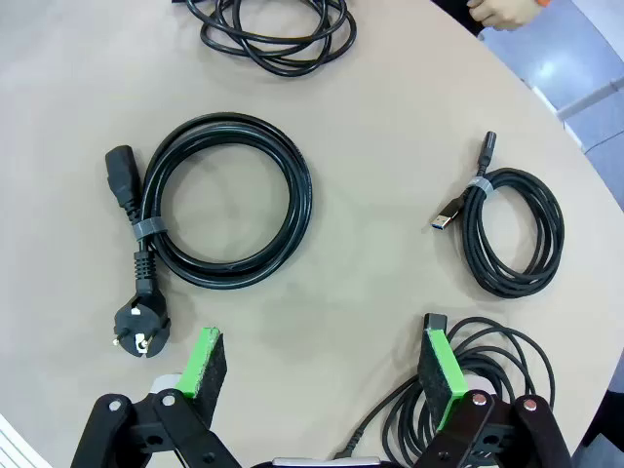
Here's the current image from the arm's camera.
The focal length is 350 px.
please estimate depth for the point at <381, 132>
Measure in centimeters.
about 28.1 centimeters
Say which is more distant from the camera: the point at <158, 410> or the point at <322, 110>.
the point at <322, 110>
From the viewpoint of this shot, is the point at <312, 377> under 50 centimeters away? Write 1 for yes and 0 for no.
1
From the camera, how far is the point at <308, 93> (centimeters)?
about 27.3 centimeters
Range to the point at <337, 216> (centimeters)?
about 26.5 centimeters
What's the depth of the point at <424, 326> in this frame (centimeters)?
about 26.4 centimeters
